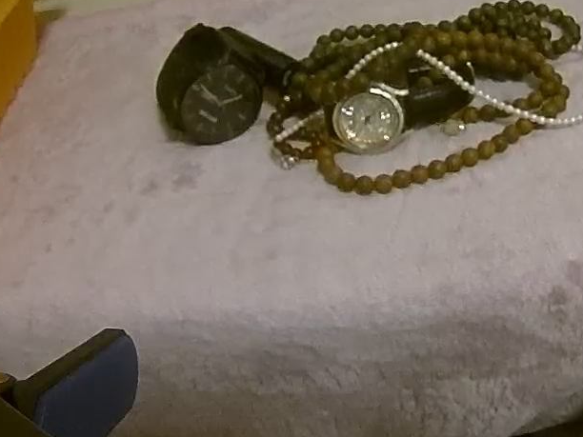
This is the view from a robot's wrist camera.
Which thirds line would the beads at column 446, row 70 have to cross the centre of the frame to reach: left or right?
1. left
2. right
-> 1
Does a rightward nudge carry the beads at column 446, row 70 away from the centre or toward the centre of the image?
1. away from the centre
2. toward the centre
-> 1
